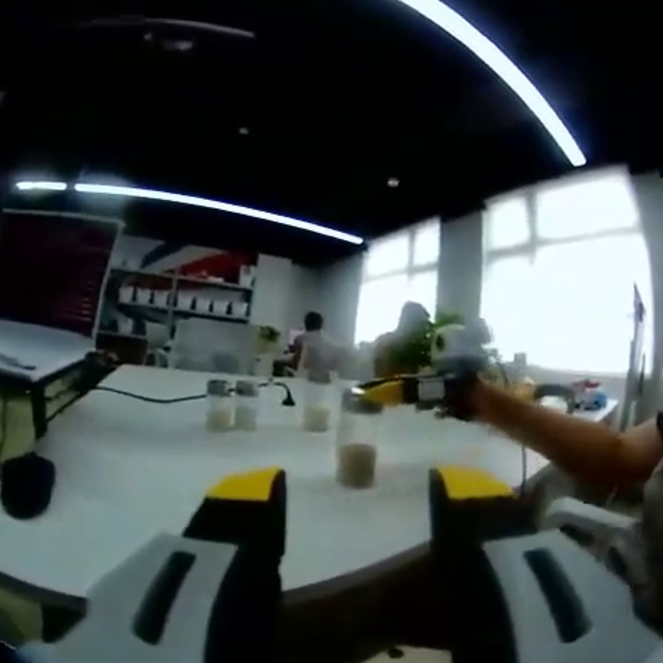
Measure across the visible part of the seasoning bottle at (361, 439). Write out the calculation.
Real size ≈ 4.9 cm
Edges: (338, 437), (377, 441)
Size in pixels = √((377 − 338)² + (441 − 437)²) = 39 px
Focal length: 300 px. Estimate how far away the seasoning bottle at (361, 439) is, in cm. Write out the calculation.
Distance from the camera = focal length × real size / size in pixels = 300 × 4.9 / 39 = 37.7 cm
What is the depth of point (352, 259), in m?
5.16
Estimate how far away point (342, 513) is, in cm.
28.5
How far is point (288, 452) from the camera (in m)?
0.45
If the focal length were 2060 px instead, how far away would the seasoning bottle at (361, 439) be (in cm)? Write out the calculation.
Distance from the camera = focal length × real size / size in pixels = 2060 × 4.9 / 39 = 258.8 cm
